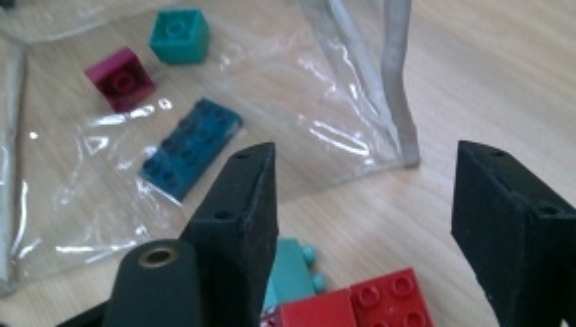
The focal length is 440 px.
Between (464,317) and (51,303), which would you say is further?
(51,303)

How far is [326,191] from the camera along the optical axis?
24.9 centimetres

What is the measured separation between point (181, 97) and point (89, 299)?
0.440 feet

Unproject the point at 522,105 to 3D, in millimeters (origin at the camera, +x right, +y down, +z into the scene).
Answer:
(141, -35, 247)

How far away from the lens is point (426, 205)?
23.3 cm

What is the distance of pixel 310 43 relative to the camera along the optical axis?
302 millimetres

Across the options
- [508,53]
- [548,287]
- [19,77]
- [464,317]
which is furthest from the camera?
[19,77]

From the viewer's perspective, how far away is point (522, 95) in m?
0.250

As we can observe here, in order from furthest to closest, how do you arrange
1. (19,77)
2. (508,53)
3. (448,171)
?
(19,77) → (508,53) → (448,171)

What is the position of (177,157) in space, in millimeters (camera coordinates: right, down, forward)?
(-65, -4, 268)

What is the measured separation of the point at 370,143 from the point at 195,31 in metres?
0.141

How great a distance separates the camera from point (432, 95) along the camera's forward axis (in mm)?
263

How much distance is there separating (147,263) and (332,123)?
209mm

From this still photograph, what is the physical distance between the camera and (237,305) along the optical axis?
2.96 inches

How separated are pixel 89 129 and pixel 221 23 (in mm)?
119

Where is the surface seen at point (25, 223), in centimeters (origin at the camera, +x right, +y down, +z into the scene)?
(-15.7, 3.6, 28.0)

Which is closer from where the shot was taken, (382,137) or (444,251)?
(444,251)

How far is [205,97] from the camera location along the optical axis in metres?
0.297

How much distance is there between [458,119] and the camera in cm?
25.2

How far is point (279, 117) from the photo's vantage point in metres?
0.278

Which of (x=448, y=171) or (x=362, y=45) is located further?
(x=362, y=45)

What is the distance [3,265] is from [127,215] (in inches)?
2.75

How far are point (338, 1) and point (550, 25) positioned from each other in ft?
0.483
